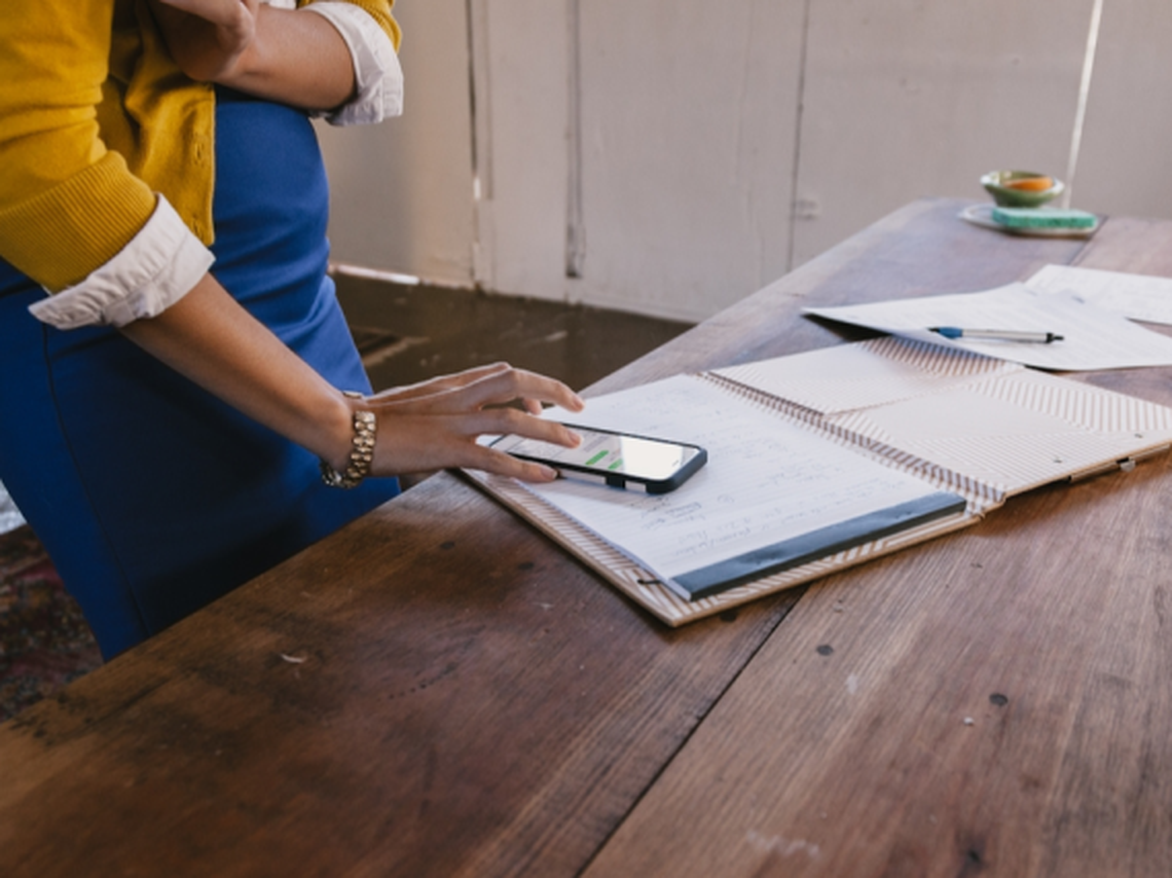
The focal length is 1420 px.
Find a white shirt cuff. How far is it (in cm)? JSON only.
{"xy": [134, 278], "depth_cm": 84.1}
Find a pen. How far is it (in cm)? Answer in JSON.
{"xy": [996, 334], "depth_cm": 120.1}
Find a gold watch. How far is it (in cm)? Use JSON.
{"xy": [356, 451], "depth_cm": 93.5}
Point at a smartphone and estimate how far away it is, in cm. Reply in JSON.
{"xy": [613, 459], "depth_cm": 93.5}
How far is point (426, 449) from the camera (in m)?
0.935
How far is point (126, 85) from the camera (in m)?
0.941
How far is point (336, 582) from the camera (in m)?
0.838
